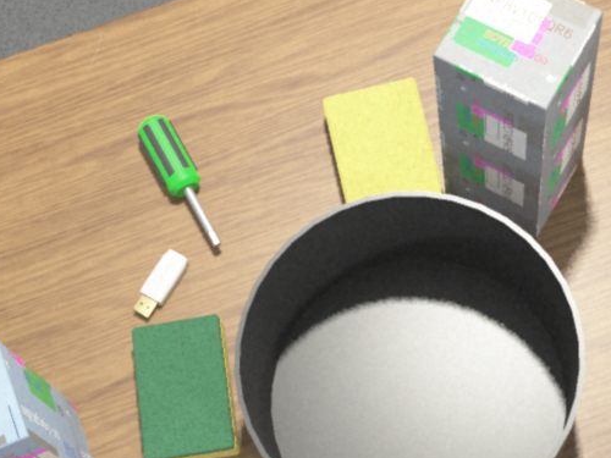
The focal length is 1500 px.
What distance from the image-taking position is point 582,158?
100.2 cm

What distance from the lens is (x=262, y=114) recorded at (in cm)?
104.1

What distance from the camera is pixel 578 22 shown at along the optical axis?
0.81m

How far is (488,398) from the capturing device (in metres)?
0.95

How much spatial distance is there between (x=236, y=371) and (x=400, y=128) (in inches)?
8.84

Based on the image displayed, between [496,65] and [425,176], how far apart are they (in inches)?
7.47

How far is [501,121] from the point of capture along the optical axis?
0.84 m

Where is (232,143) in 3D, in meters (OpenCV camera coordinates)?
(-0.050, -0.059, 1.036)

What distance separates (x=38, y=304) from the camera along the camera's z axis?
1014mm

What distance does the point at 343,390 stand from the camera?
96.5 cm

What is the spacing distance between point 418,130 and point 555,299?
0.547 ft

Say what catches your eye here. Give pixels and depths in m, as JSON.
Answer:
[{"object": "sponge", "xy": [185, 391], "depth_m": 0.956}, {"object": "screwdriver", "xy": [174, 165], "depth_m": 1.011}, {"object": "pot", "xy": [409, 373], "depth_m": 0.964}]

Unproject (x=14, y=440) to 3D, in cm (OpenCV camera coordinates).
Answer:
(-15.6, 11.3, 81.3)

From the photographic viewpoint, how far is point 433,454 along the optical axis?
944 millimetres

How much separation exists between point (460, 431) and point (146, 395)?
20.0 cm
